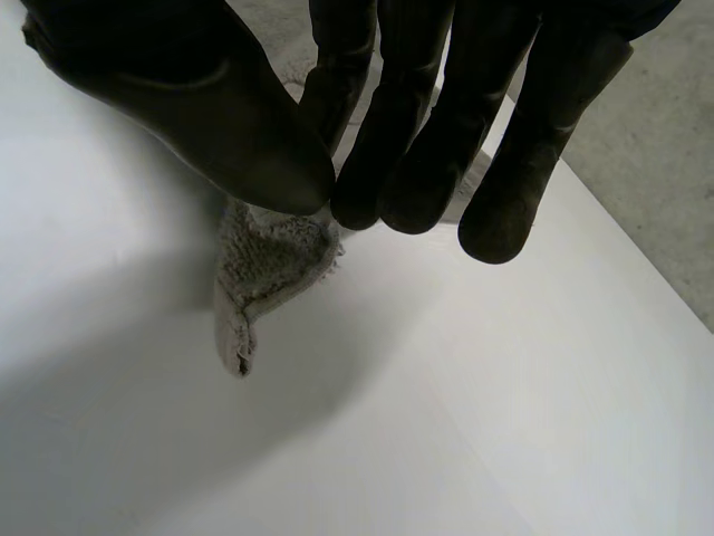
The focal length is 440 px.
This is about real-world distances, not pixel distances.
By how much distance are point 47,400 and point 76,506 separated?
0.031 meters

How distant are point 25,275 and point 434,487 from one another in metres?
0.175

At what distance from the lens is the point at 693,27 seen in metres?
0.524

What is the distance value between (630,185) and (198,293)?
0.635 meters

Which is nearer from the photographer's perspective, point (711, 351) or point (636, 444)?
point (636, 444)

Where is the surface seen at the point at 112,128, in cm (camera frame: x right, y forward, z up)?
(-10.5, 18.9, 5.9)

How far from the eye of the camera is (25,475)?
0.115m

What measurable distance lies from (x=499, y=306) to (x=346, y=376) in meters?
0.149

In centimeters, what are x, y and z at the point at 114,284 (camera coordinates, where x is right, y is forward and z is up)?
(-8.4, 15.4, -0.7)

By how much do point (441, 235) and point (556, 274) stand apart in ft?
0.481

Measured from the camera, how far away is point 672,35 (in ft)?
1.761

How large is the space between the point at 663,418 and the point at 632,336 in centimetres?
8.1

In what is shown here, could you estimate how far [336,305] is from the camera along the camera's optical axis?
0.212 metres

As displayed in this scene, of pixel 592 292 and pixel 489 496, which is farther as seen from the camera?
pixel 592 292

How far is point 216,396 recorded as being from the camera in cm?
15.3

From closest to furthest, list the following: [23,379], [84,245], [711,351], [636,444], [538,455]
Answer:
[23,379], [84,245], [538,455], [636,444], [711,351]

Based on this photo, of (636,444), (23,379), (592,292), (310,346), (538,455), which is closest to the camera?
(23,379)

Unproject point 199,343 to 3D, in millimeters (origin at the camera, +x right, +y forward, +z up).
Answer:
(-56, 160, -29)

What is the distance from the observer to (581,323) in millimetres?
365

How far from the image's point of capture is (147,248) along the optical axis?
16.9 centimetres

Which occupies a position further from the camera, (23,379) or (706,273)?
(706,273)

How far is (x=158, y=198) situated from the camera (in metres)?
0.184

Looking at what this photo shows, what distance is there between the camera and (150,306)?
6.17 inches
